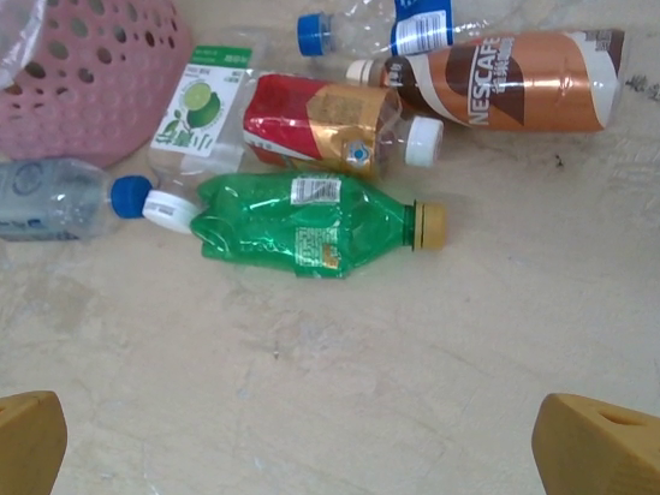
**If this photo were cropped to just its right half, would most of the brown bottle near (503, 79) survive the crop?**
Yes.

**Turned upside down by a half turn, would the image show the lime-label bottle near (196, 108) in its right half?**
Yes.

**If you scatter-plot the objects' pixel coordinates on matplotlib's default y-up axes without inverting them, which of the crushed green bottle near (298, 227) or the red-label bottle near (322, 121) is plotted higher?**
The crushed green bottle.

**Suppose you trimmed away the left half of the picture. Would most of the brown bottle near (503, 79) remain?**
Yes.

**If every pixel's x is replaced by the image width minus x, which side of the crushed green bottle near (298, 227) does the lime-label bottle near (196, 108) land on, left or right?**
Right.

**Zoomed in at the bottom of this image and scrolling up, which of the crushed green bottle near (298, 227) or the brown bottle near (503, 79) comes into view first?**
The crushed green bottle.

